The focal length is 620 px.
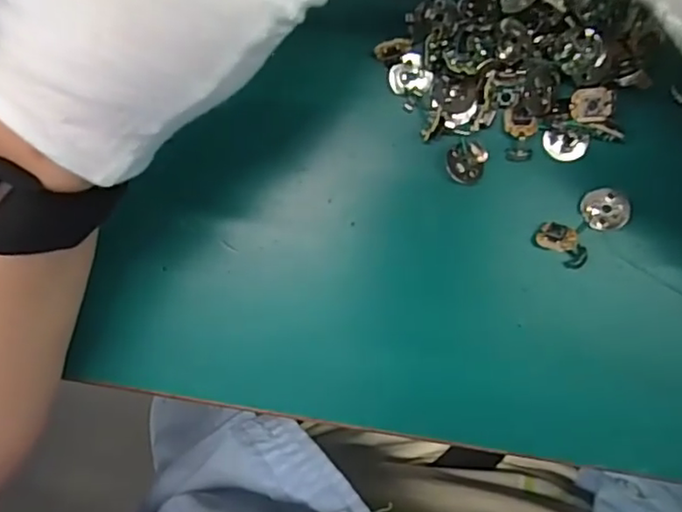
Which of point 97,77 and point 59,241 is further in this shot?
point 59,241

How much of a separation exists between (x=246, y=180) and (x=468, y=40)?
11.2 centimetres

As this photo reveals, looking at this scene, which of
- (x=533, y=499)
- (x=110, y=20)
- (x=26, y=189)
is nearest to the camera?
(x=110, y=20)

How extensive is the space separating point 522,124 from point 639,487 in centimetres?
17.4

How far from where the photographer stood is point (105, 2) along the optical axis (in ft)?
0.408

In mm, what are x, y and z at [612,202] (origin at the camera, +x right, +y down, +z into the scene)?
(97, -19, 222)

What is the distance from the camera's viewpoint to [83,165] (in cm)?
14.4

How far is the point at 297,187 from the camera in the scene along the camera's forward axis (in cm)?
28.9

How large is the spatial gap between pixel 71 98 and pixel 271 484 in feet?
0.656

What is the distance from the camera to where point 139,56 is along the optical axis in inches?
5.12

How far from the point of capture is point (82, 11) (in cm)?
12.5

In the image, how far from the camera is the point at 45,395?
224 millimetres

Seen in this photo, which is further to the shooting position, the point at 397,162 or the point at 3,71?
the point at 397,162

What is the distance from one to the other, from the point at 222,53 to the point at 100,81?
1.04 inches

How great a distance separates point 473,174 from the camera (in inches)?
8.86

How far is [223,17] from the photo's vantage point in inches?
5.13

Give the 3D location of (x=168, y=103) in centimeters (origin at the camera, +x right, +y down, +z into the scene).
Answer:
(-3.9, -3.4, 14.0)

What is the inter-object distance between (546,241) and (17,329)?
0.572 ft

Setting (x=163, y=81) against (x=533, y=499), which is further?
(x=533, y=499)

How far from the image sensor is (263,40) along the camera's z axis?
5.41 inches

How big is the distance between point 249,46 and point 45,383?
0.488ft

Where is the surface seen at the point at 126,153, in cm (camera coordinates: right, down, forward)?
(-5.1, -2.4, 14.7)

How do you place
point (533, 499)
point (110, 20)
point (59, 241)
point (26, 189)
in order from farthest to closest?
point (533, 499), point (59, 241), point (26, 189), point (110, 20)
